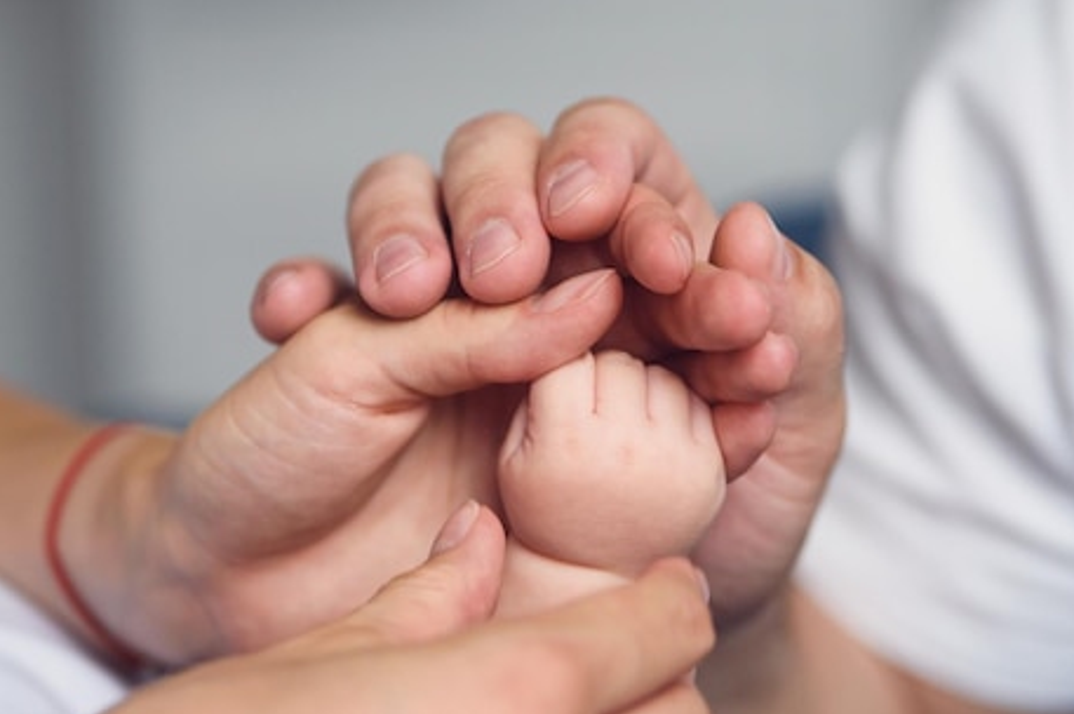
Q: The length of the red string bracelet at pixel 57,555 is what?
A: 0.052 metres
Q: Depth reading at the red string bracelet at pixel 57,555?
A: 0.541 metres
